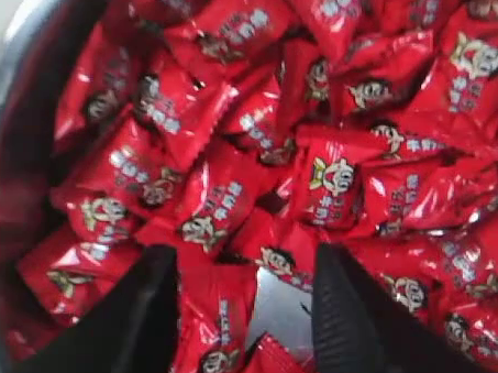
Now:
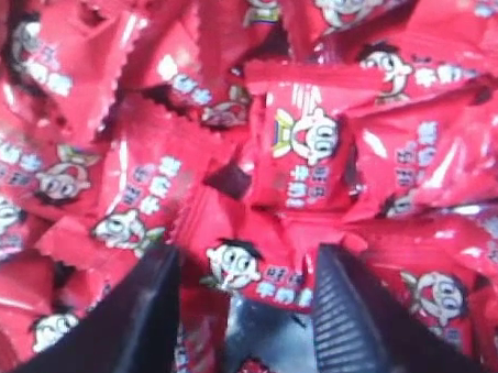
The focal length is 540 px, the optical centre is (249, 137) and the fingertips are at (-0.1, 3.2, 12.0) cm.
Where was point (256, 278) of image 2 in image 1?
[290, 273]
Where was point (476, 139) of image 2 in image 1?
[444, 188]
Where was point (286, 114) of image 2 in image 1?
[320, 161]
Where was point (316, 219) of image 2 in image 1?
[330, 234]
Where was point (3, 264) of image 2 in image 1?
[115, 247]
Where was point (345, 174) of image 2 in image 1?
[354, 204]
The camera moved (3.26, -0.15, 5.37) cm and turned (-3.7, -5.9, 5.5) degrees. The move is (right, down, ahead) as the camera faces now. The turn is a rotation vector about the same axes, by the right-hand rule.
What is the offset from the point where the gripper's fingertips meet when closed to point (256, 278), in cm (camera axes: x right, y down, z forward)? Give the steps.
In image 1: (290, 273)
Lens distortion: small
Corrected for the turn = (290, 273) rotated by (3.7, 5.9, -5.5) degrees = (357, 231)
Disparity in x = 357 - 256 = 101 px
Pixels from centre = 357 - 249 = 108 px
Depth = (focal length * move right - pixels from centre * move ahead) / disparity = (540 * 3.26 - 108 * 5.37) / 101 = (1760.4 - 579.96) / 101 = 1180.44 / 101 = 11.7 cm
Right of the camera = (x - centre x) * depth / focal length = (256 - 249) * 11.7 / 540 = 0.2 cm
Down from the camera = (y - centre y) * depth / focal length = (278 - 137) * 11.7 / 540 = 3.1 cm
From the fingertips = (right, down, depth) - fingertips = (0.2, 3.1, 11.7) - (-0.1, 3.2, 12.0) = (0.3, -0.1, -0.3) cm
Between the fingers? yes
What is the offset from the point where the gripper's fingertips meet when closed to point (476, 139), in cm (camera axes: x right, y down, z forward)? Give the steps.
In image 1: (444, 188)
Lens distortion: small
Corrected for the turn = (444, 188) rotated by (3.7, 5.9, -5.5) degrees = (511, 132)
Disparity in x = 511 - 476 = 35 px
Pixels from centre = 511 - 249 = 262 px
Depth = (focal length * move right - pixels from centre * move ahead) / disparity = (540 * 3.26 - 262 * 5.37) / 35 = (1760.4 - 1406.94) / 35 = 353.46 / 35 = 10.1 cm
Right of the camera = (x - centre x) * depth / focal length = (476 - 249) * 10.1 / 540 = 4.2 cm
Down from the camera = (y - centre y) * depth / focal length = (139 - 137) * 10.1 / 540 = 0.0 cm
From the fingertips = (right, down, depth) - fingertips = (4.2, 0.0, 10.1) - (-0.1, 3.2, 12.0) = (4.3, -3.2, -1.9) cm
Between the fingers? no
